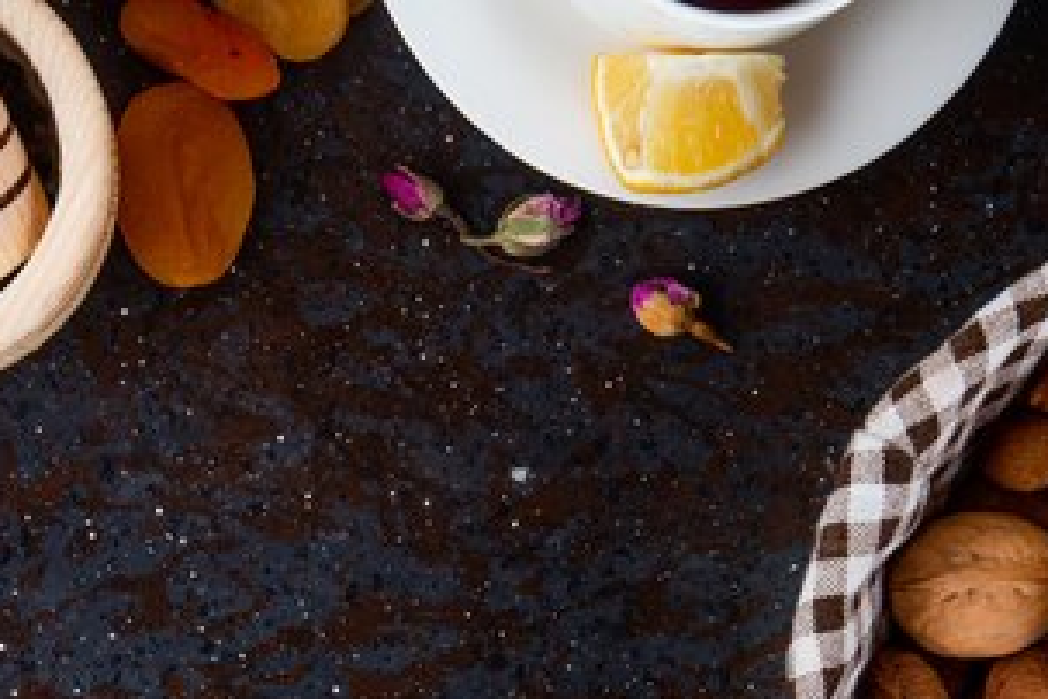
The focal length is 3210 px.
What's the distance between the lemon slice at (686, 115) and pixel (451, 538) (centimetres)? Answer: 13 cm
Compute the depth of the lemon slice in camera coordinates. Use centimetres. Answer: 71 cm
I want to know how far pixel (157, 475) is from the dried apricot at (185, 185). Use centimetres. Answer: 7 cm
